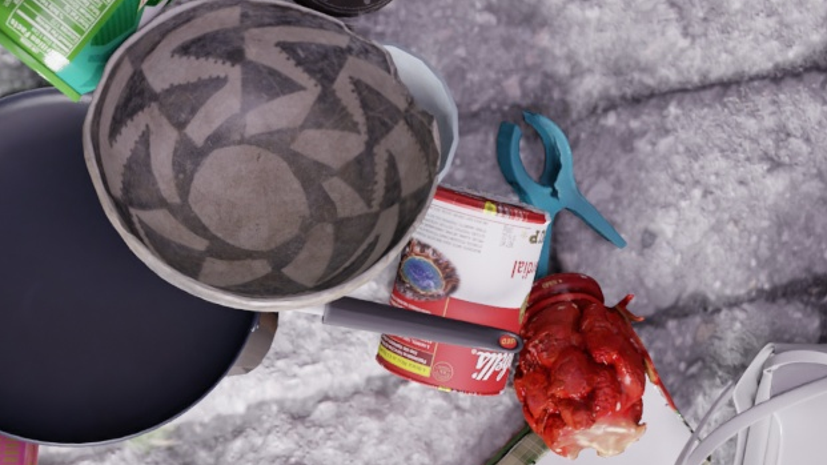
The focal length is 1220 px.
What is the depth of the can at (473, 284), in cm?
77.0
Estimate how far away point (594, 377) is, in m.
0.748
